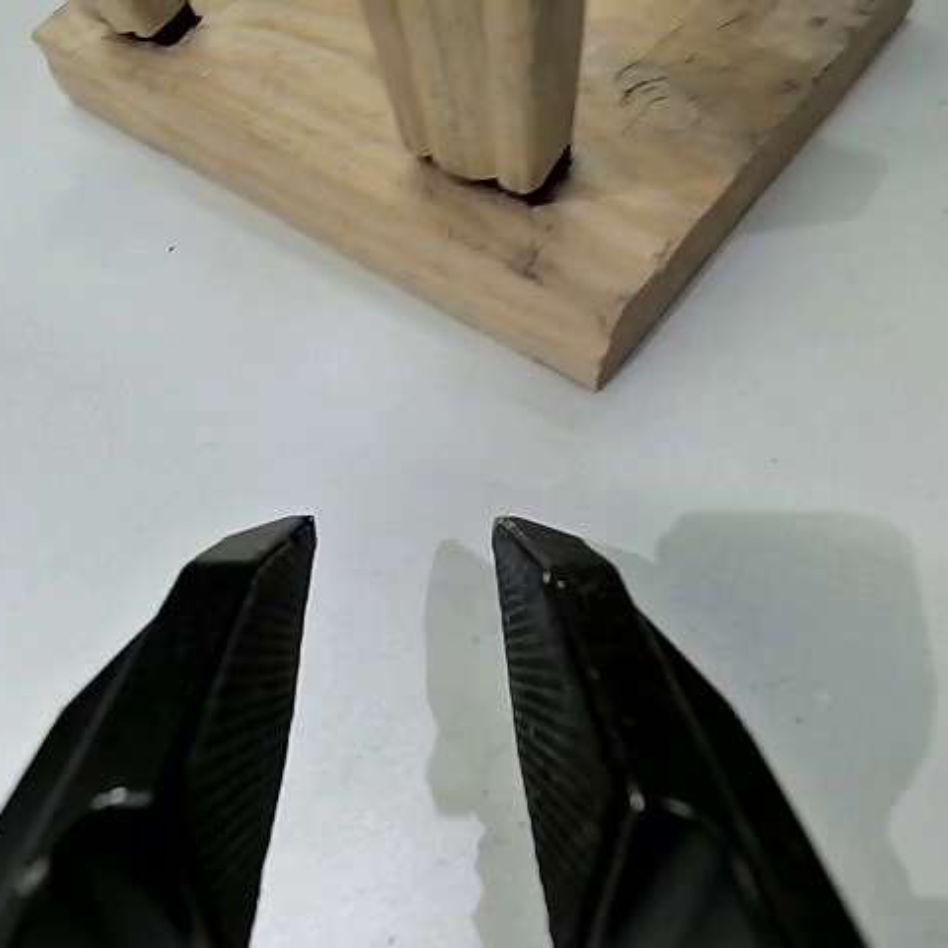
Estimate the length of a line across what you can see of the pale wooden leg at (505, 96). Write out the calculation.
Real size: about 3.8 cm
Opposite edges: (390, 96), (575, 96)
Size in pixels = 575 - 390 = 185 px
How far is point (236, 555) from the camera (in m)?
0.074
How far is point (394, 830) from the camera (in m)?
0.115
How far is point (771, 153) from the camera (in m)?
0.138
